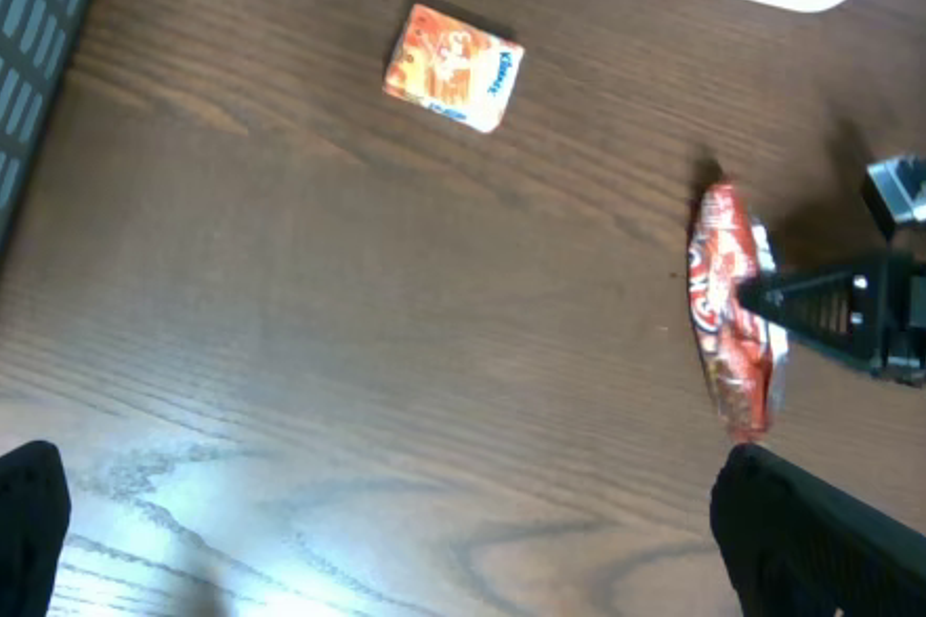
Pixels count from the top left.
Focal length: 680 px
Left or right of the claw is the orange snack packet seen at (454, 64)?
A: right
B: left
A
Along the tool's pointing axis, how far past the tip is the orange snack packet seen at (454, 64)?
A: 351 mm
B: 1440 mm
C: 711 mm
D: 173 mm
A
